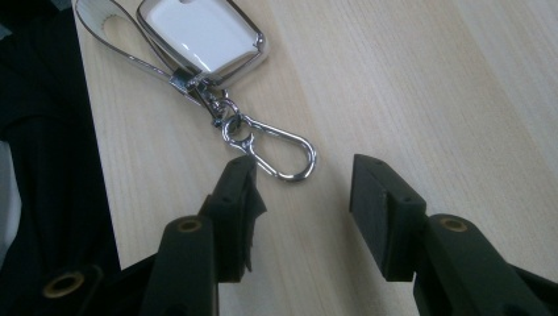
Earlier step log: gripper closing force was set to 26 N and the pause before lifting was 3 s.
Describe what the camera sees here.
A white item in a shiny metallic frame lies on a pale wood-grain table, attached to a strap and a metal clip. Two dark gripper fingers reach in from the bottom of the view. Something black is visible beyond the table's left edge.
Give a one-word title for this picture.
Keychain
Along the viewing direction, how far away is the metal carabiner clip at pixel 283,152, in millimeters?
131 mm
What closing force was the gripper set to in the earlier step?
26 N
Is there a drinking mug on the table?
No, there isn't one.
